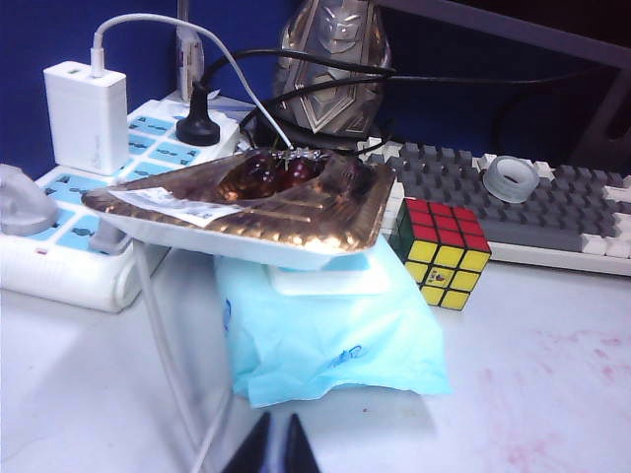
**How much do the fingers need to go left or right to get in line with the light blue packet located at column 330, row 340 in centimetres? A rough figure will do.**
1 right

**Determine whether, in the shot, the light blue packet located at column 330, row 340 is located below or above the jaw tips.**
above

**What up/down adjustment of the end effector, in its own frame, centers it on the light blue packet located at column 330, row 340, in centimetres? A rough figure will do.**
8 down

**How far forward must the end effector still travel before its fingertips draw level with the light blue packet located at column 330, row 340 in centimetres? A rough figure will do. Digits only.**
11

